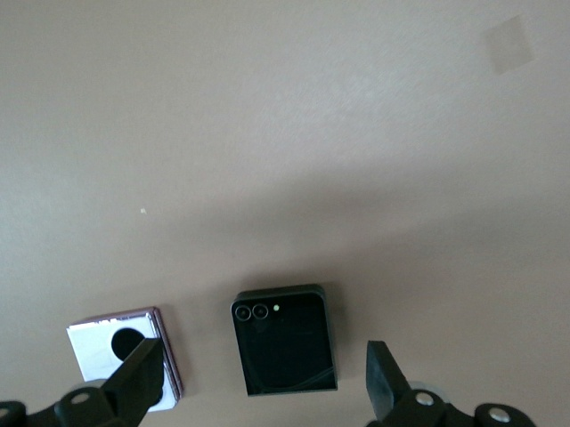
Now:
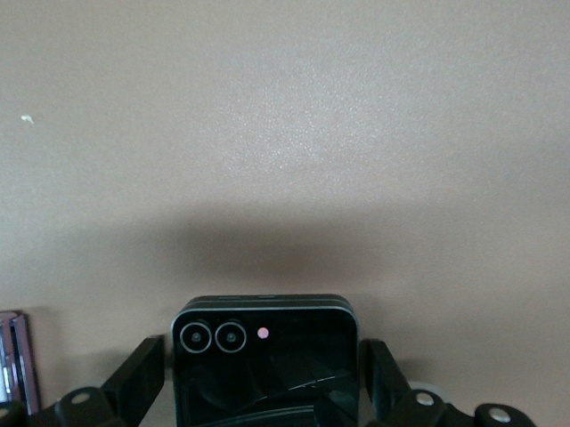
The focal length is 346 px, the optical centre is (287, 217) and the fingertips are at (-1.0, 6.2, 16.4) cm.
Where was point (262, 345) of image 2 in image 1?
[276, 314]
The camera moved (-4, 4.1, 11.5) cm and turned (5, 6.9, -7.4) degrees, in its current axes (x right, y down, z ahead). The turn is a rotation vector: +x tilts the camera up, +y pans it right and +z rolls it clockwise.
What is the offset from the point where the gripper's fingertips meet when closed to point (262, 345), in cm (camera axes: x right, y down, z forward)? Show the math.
Match in image 1: (276, 314)
Lens distortion: small
Corrected for the turn = (276, 314) rotated by (-5, -6.9, 7.4) degrees = (218, 344)
Disparity in x = 218 − 262 = -44 px
Pixels from centre = 218 − 287 = -69 px
Depth = (focal length × move right − pixels from centre × move ahead) / disparity = (346 × (-4) − (-69) × 11.5) / (-44) = (-1384 − (-793.5)) / (-44) = -590.5 / (-44) = 13.4 cm
Right of the camera = (x − centre x) × depth / focal length = (262 − 287) × 13.4 / 346 = -1.0 cm
Down from the camera = (y − centre y) × depth / focal length = (345 − 217) × 13.4 / 346 = 5.0 cm
From the fingertips = (right, down, depth) − fingertips = (-1.0, 5.0, 13.4) − (-1.0, 6.2, 16.4) = (0.0, -1.2, -3.0) cm
Between the fingers? maybe
